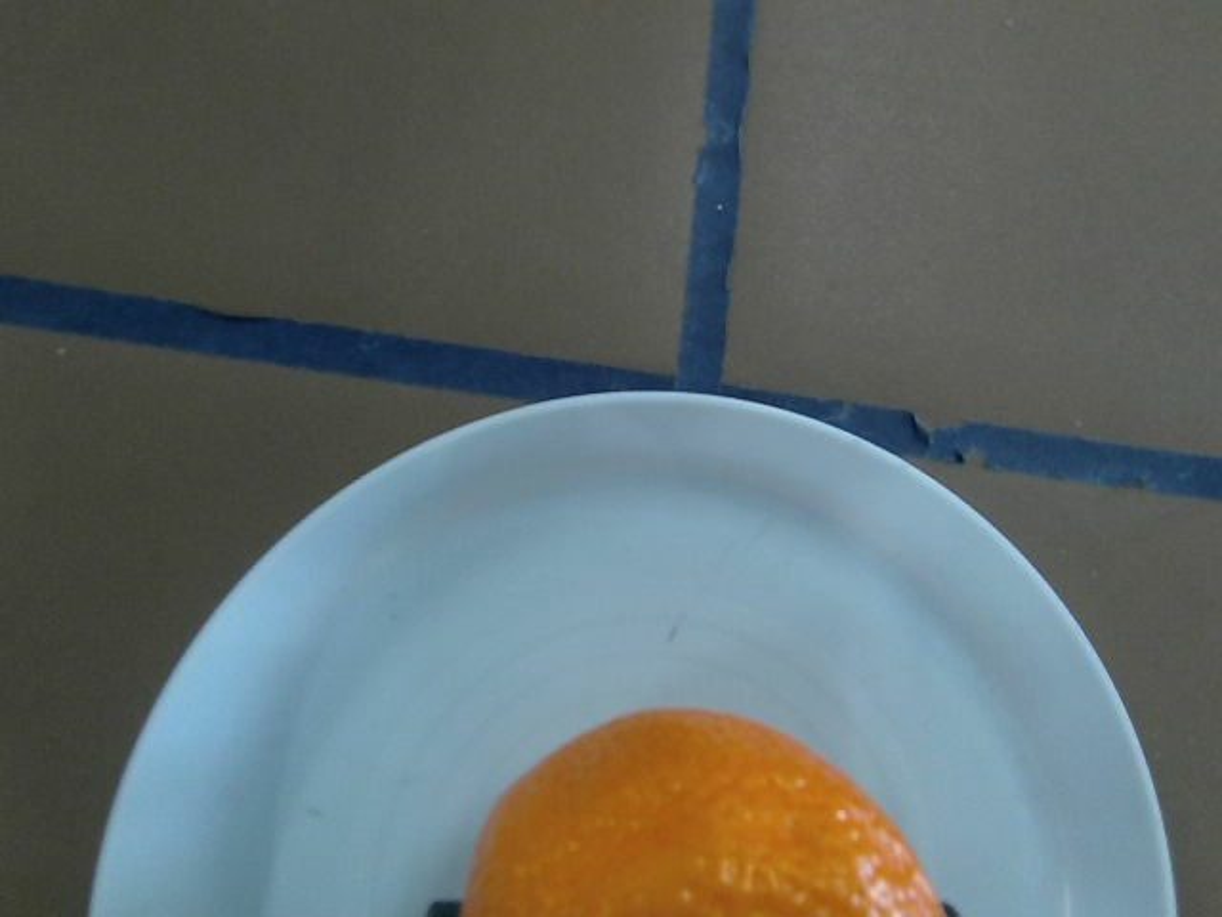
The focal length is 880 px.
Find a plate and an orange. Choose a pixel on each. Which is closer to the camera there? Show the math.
Plate: pixel (382, 612), depth ≈ 16.5 cm
Orange: pixel (707, 824), depth ≈ 12.9 cm
Compare the depths: 12.9 < 16.5
Answer: orange
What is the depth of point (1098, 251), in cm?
19.8
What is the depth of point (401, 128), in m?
0.19
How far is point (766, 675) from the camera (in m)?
0.17
